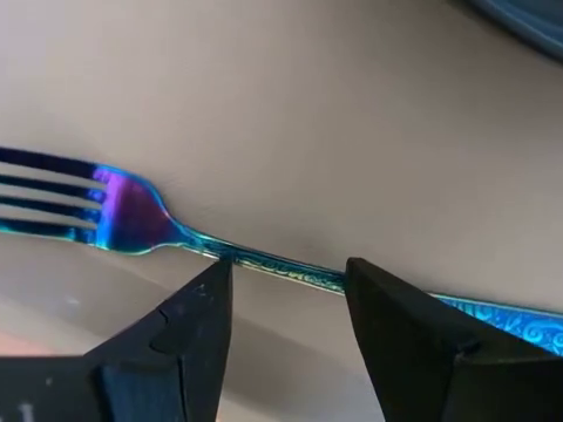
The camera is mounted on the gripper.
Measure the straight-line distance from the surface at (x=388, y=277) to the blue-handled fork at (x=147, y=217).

Somewhere around 0.071 metres.

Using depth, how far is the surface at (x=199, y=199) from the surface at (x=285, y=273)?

It's about 0.036 metres.

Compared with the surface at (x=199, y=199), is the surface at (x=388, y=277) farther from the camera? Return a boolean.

false

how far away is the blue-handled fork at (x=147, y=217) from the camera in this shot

Looks like 0.114 metres.

